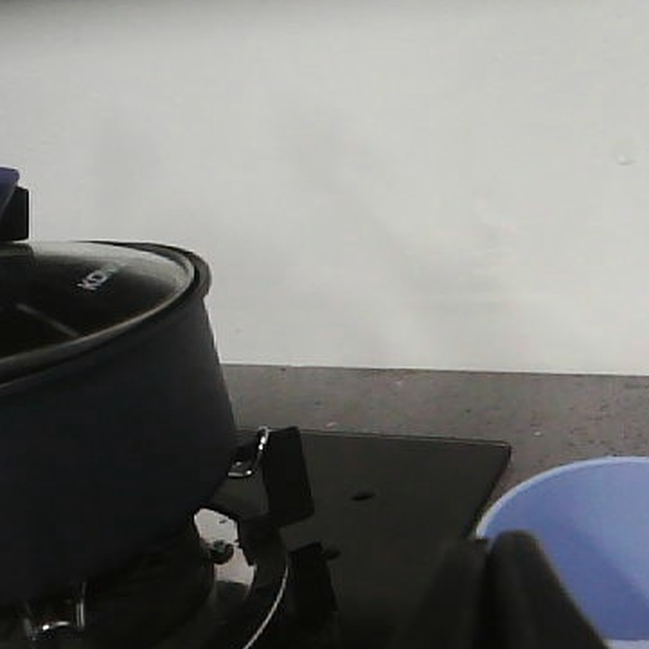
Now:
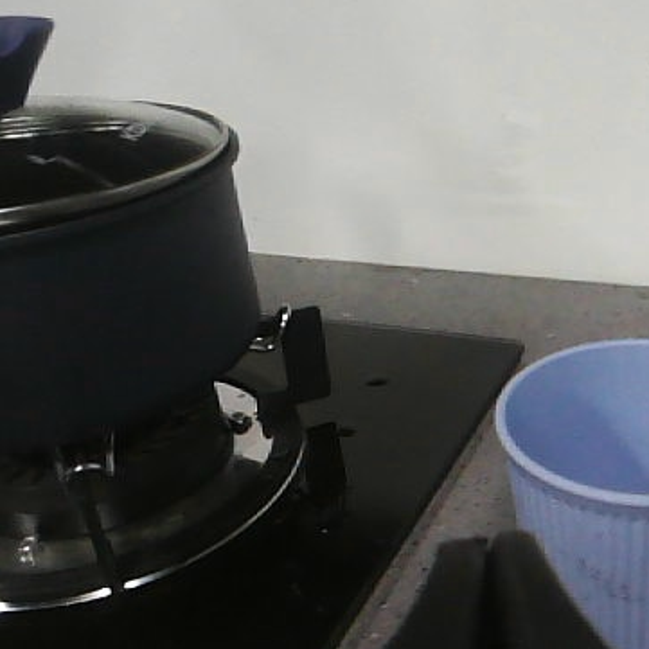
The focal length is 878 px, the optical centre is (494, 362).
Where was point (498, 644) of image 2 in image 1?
on the gripper
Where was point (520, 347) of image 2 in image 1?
[507, 449]
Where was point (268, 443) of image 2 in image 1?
[251, 571]
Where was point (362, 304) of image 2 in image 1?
[346, 413]
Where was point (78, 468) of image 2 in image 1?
[45, 626]
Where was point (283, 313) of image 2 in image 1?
[261, 436]
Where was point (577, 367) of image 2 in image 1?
[559, 487]
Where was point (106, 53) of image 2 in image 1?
[82, 180]
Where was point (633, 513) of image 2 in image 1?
out of view
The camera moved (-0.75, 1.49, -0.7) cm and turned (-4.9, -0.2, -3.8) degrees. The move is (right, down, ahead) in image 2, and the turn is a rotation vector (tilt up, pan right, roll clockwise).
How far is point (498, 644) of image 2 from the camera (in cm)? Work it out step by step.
Match in image 1: it moves with the camera, so can't triangulate
Estimated depth ≈ 8.6 cm
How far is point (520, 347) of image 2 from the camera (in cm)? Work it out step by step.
Match in image 1: (507, 449)
Lens distortion: small
With the camera's turn undone = (507, 449) rotated by (4.9, 0.2, 3.8) degrees = (507, 374)
Parallax in y = 374 - 347 = 27 px
Pixels from centre = 374 - 362 = 12 px
Depth = (focal length × move down - pixels from centre × move ahead) / parallax = (878 × 1.49 - 12 × (-0.7)) / 27 = (1308.22 - (-8.4)) / 27 = 1316.62 / 27 = 48.8 cm
